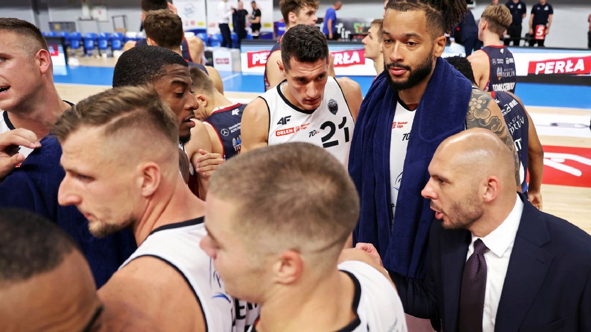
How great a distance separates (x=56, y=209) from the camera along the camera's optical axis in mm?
1903

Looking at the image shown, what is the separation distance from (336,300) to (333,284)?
4 centimetres

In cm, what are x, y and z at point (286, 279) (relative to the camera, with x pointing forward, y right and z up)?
(113, -2, -26)

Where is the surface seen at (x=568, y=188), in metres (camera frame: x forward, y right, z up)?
(6.18, 3.42, -0.28)

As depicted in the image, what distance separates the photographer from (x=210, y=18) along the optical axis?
62.1 ft

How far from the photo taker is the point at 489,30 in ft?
19.2

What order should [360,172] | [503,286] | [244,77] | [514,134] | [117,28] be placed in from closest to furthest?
[503,286]
[360,172]
[514,134]
[244,77]
[117,28]

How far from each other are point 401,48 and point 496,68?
3571 millimetres

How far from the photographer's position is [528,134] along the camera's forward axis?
3744 millimetres

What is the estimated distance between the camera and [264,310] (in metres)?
1.20

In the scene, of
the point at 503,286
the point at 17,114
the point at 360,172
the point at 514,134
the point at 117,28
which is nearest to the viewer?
the point at 503,286

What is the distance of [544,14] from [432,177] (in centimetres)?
1500

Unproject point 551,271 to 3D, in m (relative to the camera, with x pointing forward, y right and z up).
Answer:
(1.91, 0.99, -0.41)

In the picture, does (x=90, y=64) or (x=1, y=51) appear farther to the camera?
(x=90, y=64)

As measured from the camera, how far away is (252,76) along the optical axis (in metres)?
14.2

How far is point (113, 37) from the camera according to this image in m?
19.4

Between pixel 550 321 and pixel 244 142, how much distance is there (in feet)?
7.13

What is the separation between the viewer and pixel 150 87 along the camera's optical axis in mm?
1723

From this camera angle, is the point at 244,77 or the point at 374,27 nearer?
the point at 374,27

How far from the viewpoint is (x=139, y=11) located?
22.4 metres

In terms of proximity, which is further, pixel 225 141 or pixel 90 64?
pixel 90 64

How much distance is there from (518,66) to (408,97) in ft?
34.7

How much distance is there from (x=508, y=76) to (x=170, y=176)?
205 inches
